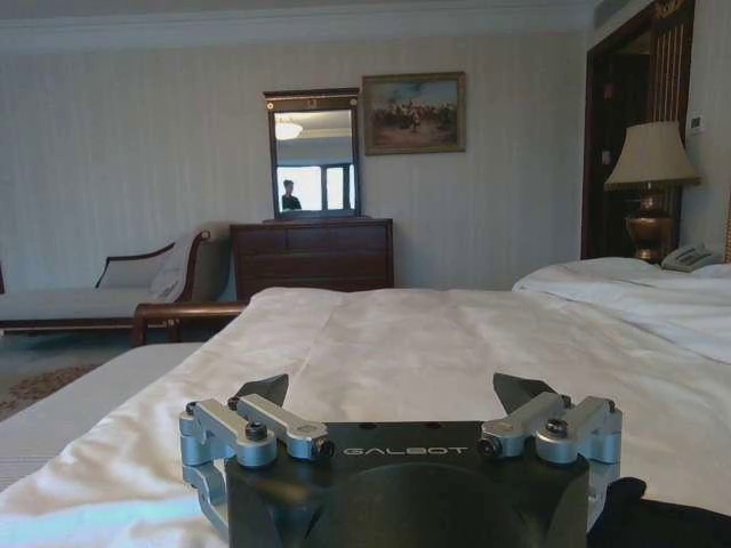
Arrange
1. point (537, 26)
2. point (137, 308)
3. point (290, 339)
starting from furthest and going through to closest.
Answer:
point (537, 26)
point (137, 308)
point (290, 339)

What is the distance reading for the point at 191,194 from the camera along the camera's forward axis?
11.862 ft

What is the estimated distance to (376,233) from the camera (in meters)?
3.192

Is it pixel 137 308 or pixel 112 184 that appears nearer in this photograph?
pixel 137 308

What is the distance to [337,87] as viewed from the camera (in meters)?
3.502

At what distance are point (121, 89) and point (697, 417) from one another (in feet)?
13.465

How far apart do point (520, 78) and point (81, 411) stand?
11.728 ft

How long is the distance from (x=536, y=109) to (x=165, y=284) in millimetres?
3086

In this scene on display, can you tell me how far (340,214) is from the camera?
3.592 metres

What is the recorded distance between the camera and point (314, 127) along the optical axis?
3.511 meters

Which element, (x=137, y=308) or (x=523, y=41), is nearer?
(x=137, y=308)

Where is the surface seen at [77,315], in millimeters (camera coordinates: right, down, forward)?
(-1945, 240, 2989)

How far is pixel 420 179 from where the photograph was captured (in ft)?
11.805

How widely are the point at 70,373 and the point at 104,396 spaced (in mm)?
1867

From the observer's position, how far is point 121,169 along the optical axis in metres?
3.592

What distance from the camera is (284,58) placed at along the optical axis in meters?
3.474

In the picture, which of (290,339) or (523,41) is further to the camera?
(523,41)

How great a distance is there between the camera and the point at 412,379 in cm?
79.1

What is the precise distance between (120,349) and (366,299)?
2.446 m

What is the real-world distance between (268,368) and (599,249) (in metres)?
3.277

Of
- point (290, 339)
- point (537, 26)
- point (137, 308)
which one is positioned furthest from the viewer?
point (537, 26)

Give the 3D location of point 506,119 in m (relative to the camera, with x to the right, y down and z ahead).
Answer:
(1.087, -1.262, 3.529)

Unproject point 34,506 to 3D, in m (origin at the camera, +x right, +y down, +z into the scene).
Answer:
(-0.349, 0.237, 0.468)
